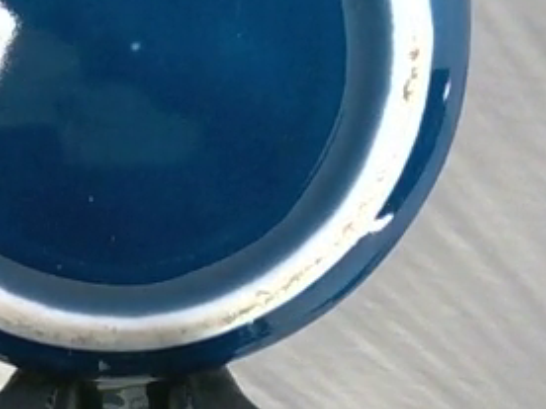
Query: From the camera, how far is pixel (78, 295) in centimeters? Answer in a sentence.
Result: The camera's distance to pixel (78, 295) comes out to 10.3 centimeters.
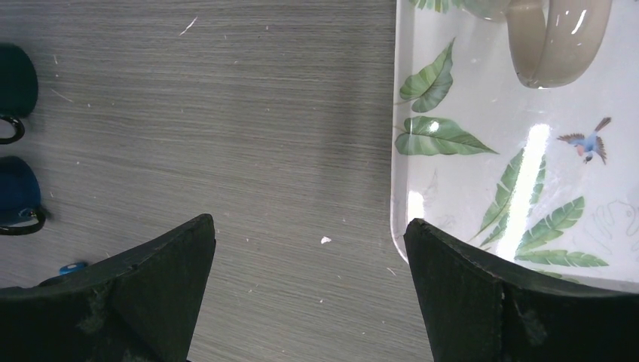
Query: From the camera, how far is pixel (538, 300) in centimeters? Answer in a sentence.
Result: The camera's distance to pixel (538, 300) comes out to 6.1 centimeters.
